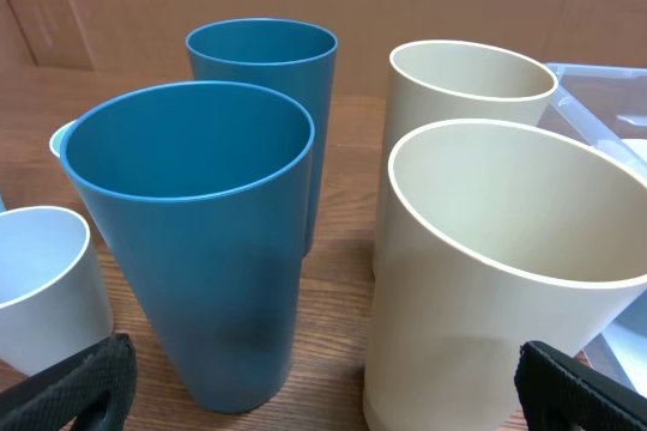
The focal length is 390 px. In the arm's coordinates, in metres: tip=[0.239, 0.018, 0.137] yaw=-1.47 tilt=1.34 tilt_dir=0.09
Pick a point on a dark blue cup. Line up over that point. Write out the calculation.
Dark blue cup: at (186, 155)
Going straight down, the gripper lands: below the picture
Gap right in the picture ≈ -0.069 m
Gap up in the picture ≈ 0.111 m
Picture right, in the arm's axes = (cos(yaw), sin(yaw)) = (cos(-1.47), sin(-1.47)) = (0.101, -0.995)
Picture up, in the arm's axes = (-sin(yaw), cos(yaw)) = (0.995, 0.101)
Move = gap right * picture right + gap up * picture up = -0.069 * (0.101, -0.995) + 0.111 * (0.995, 0.101) = (0.103, 0.080) m
Target = tip + move = (0.239, 0.018) + (0.103, 0.080) = (0.342, 0.098) m
Distance to move = sqrt(0.103^2 + 0.080^2) = 0.130 m
Lined up to begin with (within 0.02 m)? 0.130 >= 0.02, so no
